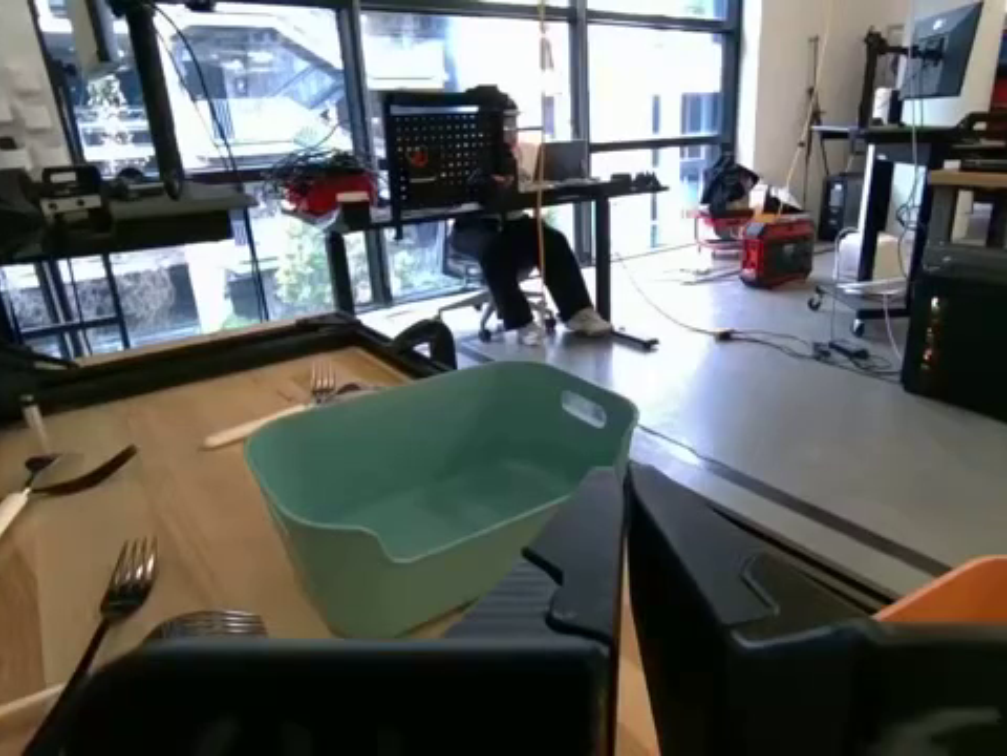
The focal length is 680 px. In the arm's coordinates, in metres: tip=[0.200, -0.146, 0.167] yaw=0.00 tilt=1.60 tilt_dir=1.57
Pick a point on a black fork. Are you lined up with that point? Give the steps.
Black fork: pixel (137, 559)
Where the gripper would land if lowered straight down: below the image
Error right in the image ≈ -0.273 m
Error up in the image ≈ 0.255 m
Image right, in the arm's axes = (cos(yaw), sin(yaw)) = (cos(0.00), sin(0.00)) = (1.000, 0.000)
Image up, in the arm's axes = (-sin(yaw), cos(yaw)) = (0.000, 1.000)
Move = error right · image right + error up · image up = -0.273 · (1.000, 0.000) + 0.255 · (0.000, 1.000) = (-0.273, 0.255) m
Goal = tip + move = (0.200, -0.146) + (-0.273, 0.255) = (-0.073, 0.109) m
Length of the move = √((-0.273)² + 0.255²) = 0.374 m
Lined up (within 0.02 m)? 0.374 ≥ 0.02, so no
